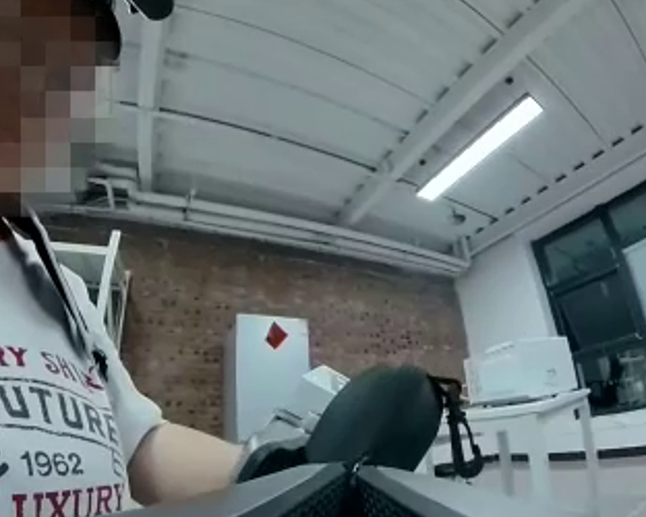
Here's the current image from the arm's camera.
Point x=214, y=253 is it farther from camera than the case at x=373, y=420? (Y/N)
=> Y
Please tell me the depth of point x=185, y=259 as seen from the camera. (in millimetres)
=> It's 2872mm away.
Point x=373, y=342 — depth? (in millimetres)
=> I'd say 3245mm.
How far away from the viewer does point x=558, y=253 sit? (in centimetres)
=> That's 309.3cm.
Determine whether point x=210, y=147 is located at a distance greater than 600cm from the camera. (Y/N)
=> N
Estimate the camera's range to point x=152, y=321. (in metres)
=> Approximately 2.513m.
